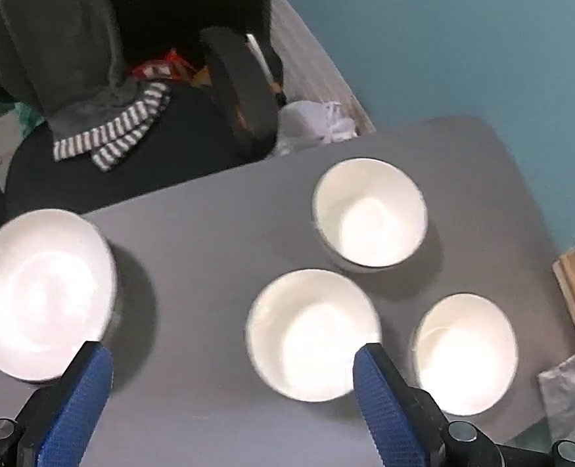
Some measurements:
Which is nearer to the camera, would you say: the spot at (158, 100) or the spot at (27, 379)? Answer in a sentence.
Between the spot at (158, 100) and the spot at (27, 379), the one more in the foreground is the spot at (27, 379).
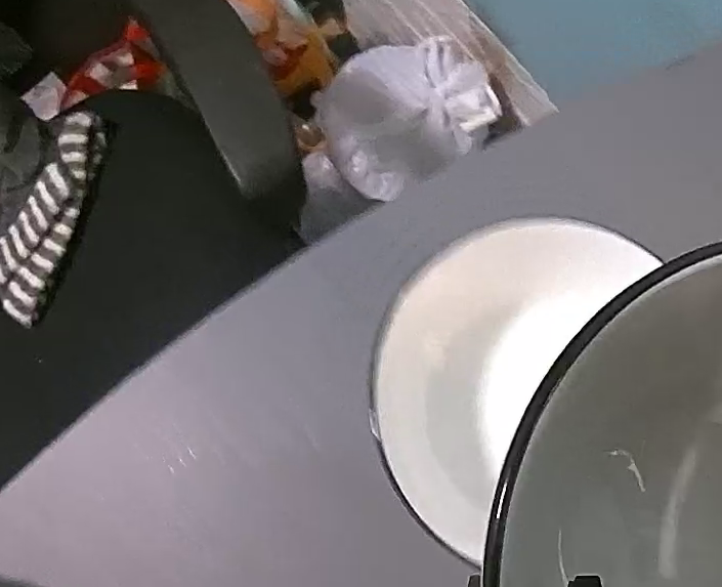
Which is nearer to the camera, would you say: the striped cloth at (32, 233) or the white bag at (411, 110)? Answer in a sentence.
Between the striped cloth at (32, 233) and the white bag at (411, 110), the one more in the foreground is the striped cloth.
